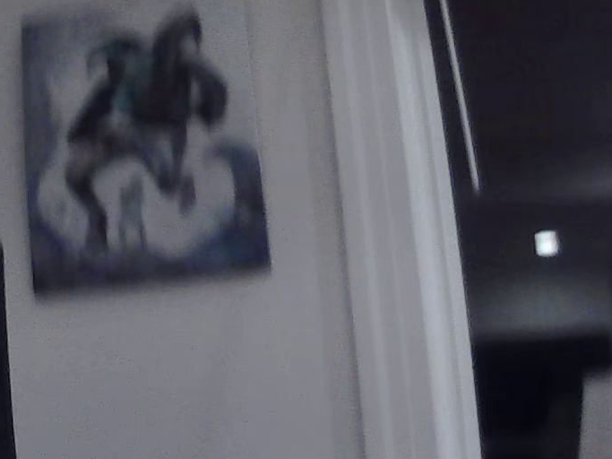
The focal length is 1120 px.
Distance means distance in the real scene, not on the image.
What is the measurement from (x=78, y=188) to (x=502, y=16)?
544mm

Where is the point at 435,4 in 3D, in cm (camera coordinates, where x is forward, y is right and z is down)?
(131.6, 15.6, -27.5)

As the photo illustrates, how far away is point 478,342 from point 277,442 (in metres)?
0.247

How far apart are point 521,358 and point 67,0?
2.268 ft

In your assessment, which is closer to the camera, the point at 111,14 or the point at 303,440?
the point at 303,440

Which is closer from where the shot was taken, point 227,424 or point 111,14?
point 227,424

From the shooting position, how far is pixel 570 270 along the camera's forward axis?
122.5 cm

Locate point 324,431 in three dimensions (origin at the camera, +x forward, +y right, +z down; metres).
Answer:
(1.175, 0.020, 0.216)

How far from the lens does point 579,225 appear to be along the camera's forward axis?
4.060ft

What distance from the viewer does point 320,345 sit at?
1.196 m

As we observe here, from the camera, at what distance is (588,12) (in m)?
1.301

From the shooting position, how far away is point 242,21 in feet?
4.226

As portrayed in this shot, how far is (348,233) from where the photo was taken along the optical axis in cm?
122.0

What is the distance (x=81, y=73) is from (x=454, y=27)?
1.473 feet

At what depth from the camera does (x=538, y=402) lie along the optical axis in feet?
3.896

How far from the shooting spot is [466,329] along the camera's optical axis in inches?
47.21

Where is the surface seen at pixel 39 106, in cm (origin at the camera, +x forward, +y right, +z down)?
(128.6, -31.6, -15.0)

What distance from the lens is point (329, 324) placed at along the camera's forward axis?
1.199 metres

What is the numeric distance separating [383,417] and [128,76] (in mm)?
493

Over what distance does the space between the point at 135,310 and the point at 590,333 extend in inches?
19.97
